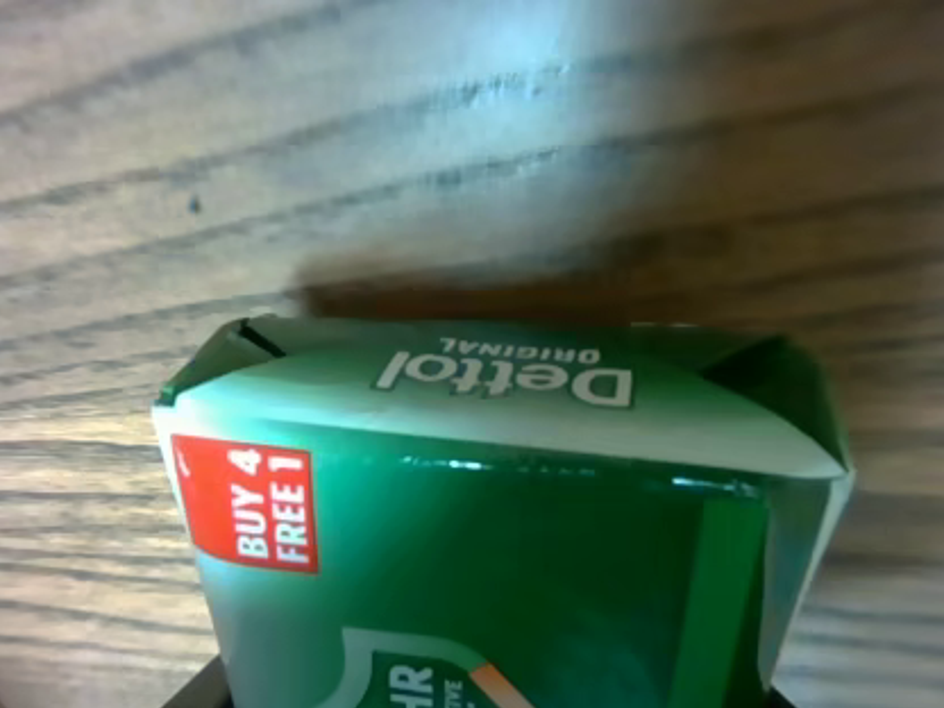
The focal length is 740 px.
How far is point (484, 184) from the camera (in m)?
0.076
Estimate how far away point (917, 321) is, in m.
0.073
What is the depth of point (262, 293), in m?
0.088
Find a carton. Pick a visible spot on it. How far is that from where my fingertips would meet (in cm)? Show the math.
Where the fingertips would meet: pixel (477, 675), depth ≈ 9.5 cm
Carton: pixel (513, 509), depth ≈ 5.4 cm
Ahead = object depth - fingertip depth = 5.4 - 9.5 = -4.1 cm
Right of the fingertips ≈ 0.3 cm
Down from the fingertips ≈ -2.7 cm
Total distance = sqrt(ahead^2 + right^2 + down^2) = sqrt((-4.1)^2 + 0.3^2 + (-2.7)^2) = 4.9 cm
